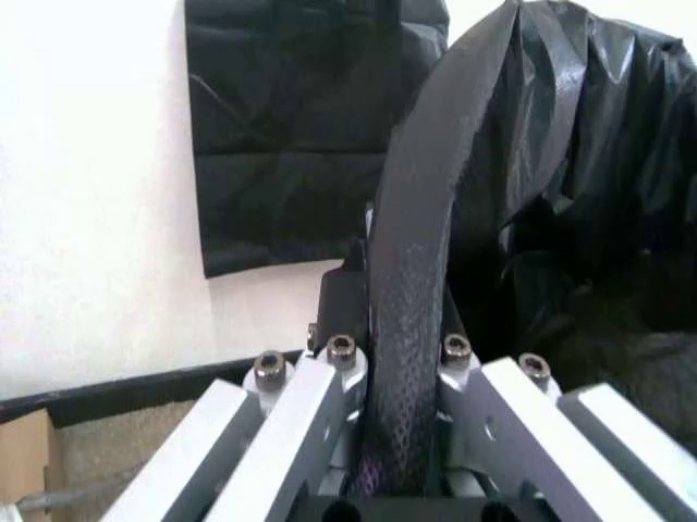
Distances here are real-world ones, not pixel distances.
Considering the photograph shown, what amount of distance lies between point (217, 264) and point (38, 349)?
0.812 ft

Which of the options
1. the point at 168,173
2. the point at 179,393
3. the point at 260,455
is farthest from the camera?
the point at 179,393

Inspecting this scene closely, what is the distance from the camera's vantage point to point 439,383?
83mm

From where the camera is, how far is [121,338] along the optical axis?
18.92 inches

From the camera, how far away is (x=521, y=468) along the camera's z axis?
0.206 ft

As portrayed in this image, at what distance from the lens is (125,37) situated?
0.335 metres

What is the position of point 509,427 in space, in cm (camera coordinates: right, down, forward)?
(2.9, 2.2, 6.4)

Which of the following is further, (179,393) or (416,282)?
(179,393)

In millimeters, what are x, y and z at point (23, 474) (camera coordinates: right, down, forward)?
(-374, 183, 403)

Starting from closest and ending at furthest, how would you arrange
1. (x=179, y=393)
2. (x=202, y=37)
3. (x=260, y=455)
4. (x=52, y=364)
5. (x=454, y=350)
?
(x=260, y=455) → (x=454, y=350) → (x=202, y=37) → (x=52, y=364) → (x=179, y=393)

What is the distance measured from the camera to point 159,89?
14.30 inches

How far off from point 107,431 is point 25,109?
13.54 inches

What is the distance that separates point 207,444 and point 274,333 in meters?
0.520

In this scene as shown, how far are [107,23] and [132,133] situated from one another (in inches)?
3.14

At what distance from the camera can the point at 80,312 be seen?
44.3 cm

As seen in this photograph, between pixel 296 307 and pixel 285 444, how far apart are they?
50.5 centimetres

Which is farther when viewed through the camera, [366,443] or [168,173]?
[168,173]

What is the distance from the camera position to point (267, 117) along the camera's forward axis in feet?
1.281

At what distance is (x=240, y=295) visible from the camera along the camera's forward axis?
1.699 feet

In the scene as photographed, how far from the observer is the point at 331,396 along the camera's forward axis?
75 millimetres

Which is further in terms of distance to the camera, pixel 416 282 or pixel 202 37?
pixel 202 37

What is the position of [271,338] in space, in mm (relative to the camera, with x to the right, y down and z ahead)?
(-123, 92, 575)

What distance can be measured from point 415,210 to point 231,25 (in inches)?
12.81
